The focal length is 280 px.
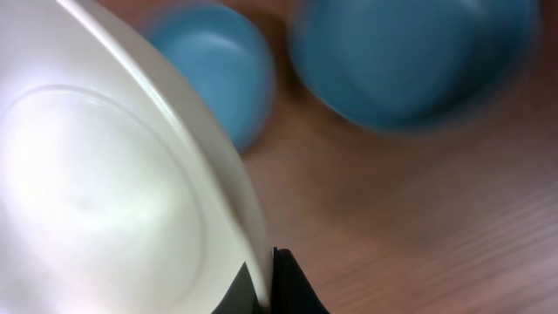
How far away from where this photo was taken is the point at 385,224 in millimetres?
299

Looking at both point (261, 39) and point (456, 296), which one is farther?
point (261, 39)

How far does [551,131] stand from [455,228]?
0.127m

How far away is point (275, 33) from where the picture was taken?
0.363 m

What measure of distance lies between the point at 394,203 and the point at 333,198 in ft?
0.210

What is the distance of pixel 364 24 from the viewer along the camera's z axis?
0.329m

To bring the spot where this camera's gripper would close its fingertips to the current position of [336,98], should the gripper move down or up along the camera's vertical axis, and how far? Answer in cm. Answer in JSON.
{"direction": "up", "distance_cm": 9.8}

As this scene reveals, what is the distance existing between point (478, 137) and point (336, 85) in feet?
0.502

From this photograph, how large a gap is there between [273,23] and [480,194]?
0.308m

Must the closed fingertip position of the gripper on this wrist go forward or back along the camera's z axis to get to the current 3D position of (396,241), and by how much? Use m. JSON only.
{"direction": "forward", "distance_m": 0.200}

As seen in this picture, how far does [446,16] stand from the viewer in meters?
0.302

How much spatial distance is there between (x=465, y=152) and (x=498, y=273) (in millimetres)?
118

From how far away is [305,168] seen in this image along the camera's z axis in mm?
331

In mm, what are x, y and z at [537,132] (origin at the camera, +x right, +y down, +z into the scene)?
(251, -23, 269)

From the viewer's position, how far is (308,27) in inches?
12.42

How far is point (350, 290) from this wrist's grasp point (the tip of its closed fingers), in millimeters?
247

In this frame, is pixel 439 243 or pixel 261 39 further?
pixel 261 39

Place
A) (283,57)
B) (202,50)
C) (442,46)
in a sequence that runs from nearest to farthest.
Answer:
(442,46), (283,57), (202,50)

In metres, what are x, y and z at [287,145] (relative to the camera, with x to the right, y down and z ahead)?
(0.013, -0.013, 0.341)

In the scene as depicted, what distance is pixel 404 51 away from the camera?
31.3 centimetres

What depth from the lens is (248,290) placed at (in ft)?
0.209

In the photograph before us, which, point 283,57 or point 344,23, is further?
point 283,57

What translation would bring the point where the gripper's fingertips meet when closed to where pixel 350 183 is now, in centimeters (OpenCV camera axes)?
(8.2, -0.4, 22.0)

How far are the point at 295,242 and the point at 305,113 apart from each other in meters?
0.152

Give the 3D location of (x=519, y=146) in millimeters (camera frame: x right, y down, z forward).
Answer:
(236, -9, 272)

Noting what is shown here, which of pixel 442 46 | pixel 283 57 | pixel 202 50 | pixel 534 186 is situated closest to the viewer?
pixel 534 186

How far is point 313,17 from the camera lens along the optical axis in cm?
31.5
